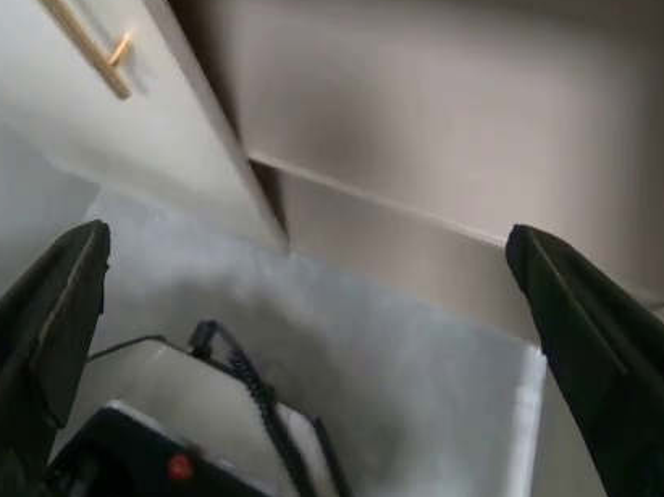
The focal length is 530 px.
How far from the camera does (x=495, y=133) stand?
49.3 cm

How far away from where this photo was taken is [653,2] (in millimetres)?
506

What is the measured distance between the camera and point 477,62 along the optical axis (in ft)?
1.683

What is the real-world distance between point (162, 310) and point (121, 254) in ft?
0.441

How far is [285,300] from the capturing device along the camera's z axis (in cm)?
85.5

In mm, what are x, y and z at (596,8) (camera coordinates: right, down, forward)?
(240, -219, 510)

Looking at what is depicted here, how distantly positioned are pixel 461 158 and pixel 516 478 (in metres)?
0.478

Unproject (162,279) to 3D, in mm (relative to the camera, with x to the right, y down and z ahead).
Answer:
(-297, 56, 904)

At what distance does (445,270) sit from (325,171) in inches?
11.15

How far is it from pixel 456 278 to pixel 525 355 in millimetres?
160

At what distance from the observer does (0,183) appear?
71.4 centimetres

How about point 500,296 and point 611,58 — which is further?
point 500,296

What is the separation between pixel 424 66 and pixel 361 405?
49.6 centimetres

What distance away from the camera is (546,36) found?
50.9 cm

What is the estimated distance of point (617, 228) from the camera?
462 mm

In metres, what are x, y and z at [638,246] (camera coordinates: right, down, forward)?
(0.249, -0.002, 0.459)

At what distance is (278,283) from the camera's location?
0.863m

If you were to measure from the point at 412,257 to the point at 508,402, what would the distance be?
0.796 feet

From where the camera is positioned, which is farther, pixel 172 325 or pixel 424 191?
pixel 172 325

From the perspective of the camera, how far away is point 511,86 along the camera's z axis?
0.503 m

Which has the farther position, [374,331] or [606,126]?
[374,331]
